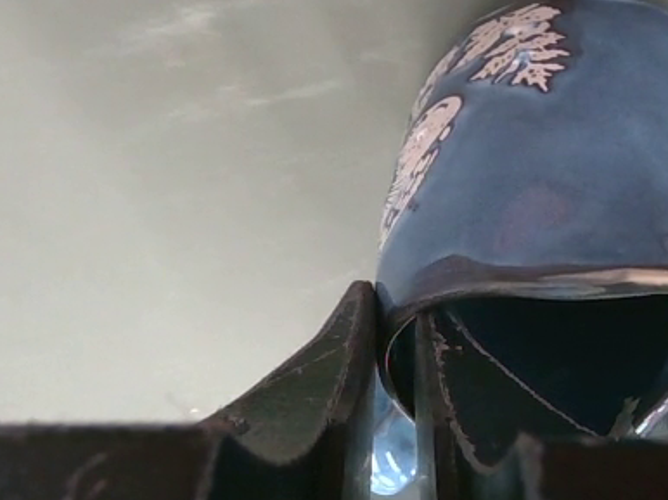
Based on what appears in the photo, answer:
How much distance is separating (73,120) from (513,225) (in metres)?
0.178

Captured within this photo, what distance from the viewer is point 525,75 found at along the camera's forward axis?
0.131 meters

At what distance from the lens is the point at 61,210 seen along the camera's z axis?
0.881 feet

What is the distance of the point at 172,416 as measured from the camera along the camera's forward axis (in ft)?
1.110

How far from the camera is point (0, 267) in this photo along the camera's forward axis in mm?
297

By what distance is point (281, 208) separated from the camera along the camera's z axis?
24.4 centimetres

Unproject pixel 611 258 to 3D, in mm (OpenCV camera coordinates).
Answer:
(45, 2, 106)

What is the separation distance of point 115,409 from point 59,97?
0.167 metres

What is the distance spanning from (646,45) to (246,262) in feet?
0.562

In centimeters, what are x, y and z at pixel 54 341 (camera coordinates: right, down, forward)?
(-12.3, 4.0, 32.0)

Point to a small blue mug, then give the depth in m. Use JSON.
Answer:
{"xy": [587, 179], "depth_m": 0.113}

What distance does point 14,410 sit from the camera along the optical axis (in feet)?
1.192

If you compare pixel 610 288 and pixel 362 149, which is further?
pixel 362 149

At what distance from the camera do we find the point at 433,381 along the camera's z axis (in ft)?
0.301

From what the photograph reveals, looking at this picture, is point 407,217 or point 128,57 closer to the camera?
point 407,217

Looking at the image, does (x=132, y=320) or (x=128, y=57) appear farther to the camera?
(x=132, y=320)

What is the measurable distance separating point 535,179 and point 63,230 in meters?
0.212

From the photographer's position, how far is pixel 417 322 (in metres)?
0.118
